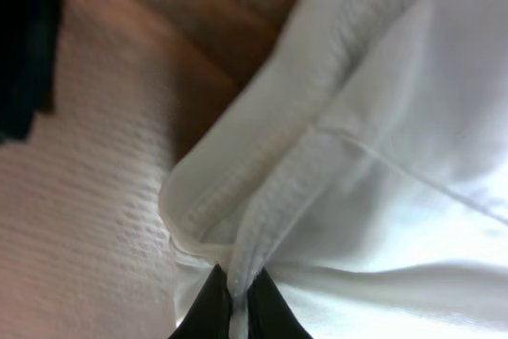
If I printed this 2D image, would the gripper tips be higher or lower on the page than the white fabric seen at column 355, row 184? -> Lower
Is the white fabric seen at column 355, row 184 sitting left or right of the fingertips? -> Right
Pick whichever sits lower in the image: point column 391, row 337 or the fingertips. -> Point column 391, row 337
